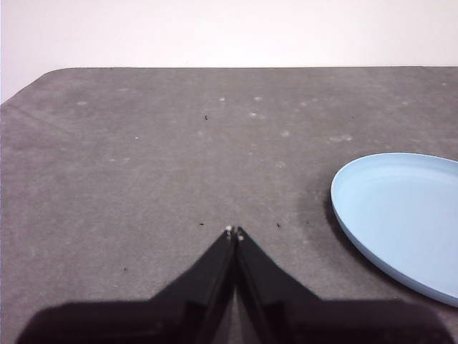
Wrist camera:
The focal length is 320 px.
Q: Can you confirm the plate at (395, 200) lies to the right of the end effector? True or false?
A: True.
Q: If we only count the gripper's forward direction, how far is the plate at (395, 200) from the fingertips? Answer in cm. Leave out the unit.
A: 19.6
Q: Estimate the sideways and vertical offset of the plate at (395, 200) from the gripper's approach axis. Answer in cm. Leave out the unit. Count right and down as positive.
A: 16.9, 7.5
